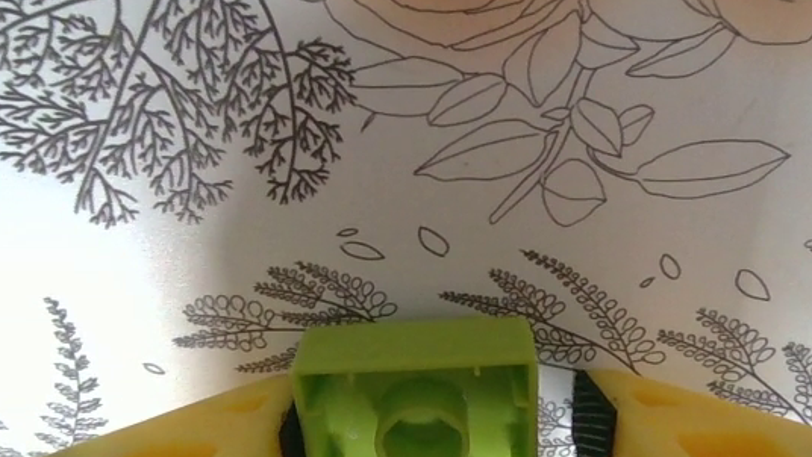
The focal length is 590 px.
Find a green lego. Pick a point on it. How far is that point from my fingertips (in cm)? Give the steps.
Where the fingertips would meet: at (449, 398), depth ≈ 9.3 cm
Green lego: at (418, 407), depth ≈ 7.8 cm
Ahead = object depth - fingertip depth = 7.8 - 9.3 = -1.5 cm
Right of the fingertips ≈ -0.4 cm
Down from the fingertips ≈ -0.5 cm
Total distance = √(ahead² + right² + down²) = √((-1.5)² + (-0.4)² + (-0.5)²) = 1.6 cm
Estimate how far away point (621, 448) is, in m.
0.08
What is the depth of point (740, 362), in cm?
9.1
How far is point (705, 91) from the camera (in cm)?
7.7
